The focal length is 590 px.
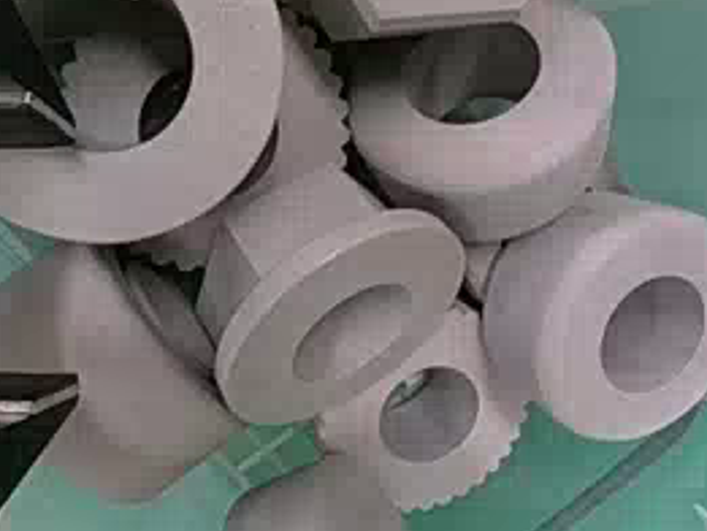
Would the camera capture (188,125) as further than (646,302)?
No

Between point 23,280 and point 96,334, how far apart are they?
0.04 m

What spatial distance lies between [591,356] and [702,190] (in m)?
0.08

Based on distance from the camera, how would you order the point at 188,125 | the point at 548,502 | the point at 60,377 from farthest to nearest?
the point at 548,502
the point at 188,125
the point at 60,377

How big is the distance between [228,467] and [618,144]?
24.7 centimetres

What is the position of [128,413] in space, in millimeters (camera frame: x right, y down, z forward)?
(-69, 45, 177)

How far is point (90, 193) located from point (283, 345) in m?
0.07

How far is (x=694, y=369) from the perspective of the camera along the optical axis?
0.24 meters

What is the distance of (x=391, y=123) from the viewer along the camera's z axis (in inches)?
8.40

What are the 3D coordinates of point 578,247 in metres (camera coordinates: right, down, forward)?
(0.082, -0.007, 0.218)

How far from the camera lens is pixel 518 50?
8.86 inches

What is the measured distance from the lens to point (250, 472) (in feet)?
1.03

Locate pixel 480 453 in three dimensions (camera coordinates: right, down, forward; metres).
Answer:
(0.061, 0.091, 0.288)

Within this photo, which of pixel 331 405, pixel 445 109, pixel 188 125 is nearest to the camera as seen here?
pixel 188 125

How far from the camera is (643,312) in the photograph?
26.5 cm

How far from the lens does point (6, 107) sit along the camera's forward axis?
0.402ft

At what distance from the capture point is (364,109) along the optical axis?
0.718 feet

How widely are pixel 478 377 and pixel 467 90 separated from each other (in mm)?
130

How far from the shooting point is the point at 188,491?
0.848 ft

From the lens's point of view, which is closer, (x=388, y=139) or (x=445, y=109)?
(x=388, y=139)

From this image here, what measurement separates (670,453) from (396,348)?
13.6 cm

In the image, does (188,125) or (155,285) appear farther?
(155,285)

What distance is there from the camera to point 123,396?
0.577ft
